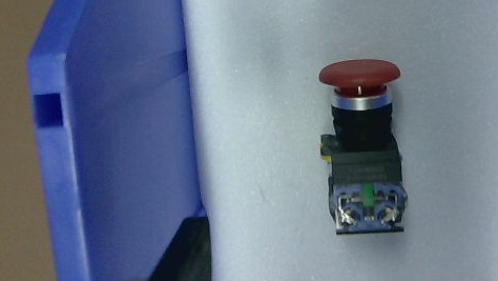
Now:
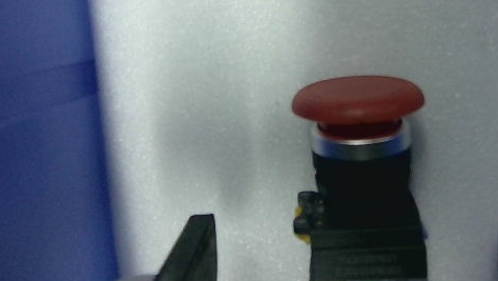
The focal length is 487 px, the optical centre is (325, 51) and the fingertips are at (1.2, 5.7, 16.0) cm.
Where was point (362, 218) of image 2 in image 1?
[362, 146]
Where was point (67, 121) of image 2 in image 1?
[170, 90]
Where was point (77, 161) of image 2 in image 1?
[178, 116]
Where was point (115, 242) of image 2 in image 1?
[198, 173]
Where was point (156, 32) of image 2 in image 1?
[227, 31]
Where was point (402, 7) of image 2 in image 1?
[387, 16]
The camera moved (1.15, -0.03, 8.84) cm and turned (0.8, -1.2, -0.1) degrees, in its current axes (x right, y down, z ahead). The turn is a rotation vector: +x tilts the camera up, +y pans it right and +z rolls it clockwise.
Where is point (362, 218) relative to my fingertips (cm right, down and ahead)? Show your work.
Match in image 1: (362, 146)
Lens distortion: small
Corrected for the turn = (362, 146) rotated by (-0.8, 1.2, 0.1) degrees = (372, 153)
Shift in y = 153 - 218 = -65 px
Pixels from centre = 153 - 51 = 102 px
Depth = (focal length · move down - pixels from centre · move ahead) / shift = (487 · (-0.03) - 102 · 8.84) / (-65) = (-14.61 - 901.68) / (-65) = -916.29 / (-65) = 14.1 cm
Right of the camera = (x - centre x) · depth / focal length = (362 - 325) · 14.1 / 487 = 1.1 cm
Down from the camera = (y - centre y) · depth / focal length = (218 - 51) · 14.1 / 487 = 4.8 cm
From the fingertips = (right, down, depth) - fingertips = (1.1, 4.8, 14.1) - (1.2, 5.7, 16.0) = (-0.1, -0.9, -1.9) cm
Between the fingers? maybe
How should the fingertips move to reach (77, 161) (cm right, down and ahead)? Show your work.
Match in image 1: (178, 116)
Lens distortion: small
Corrected for the turn = (178, 116) rotated by (-0.8, 1.2, 0.1) degrees = (189, 122)
Shift in x = 189 - 77 = 112 px
Pixels from centre = 189 - 325 = -136 px
Depth = (focal length · move right - pixels from centre · move ahead) / shift = (487 · 1.15 - (-136) · 8.84) / 112 = (560.05 - (-1202.24)) / 112 = 1762.29 / 112 = 15.7 cm
Right of the camera = (x - centre x) · depth / focal length = (77 - 325) · 15.7 / 487 = -8.0 cm
Down from the camera = (y - centre y) · depth / focal length = (161 - 51) · 15.7 / 487 = 3.5 cm
From the fingertips = (right, down, depth) - fingertips = (-8.0, 3.5, 15.7) - (1.2, 5.7, 16.0) = (-9.2, -2.2, -0.3) cm
Between the fingers? no
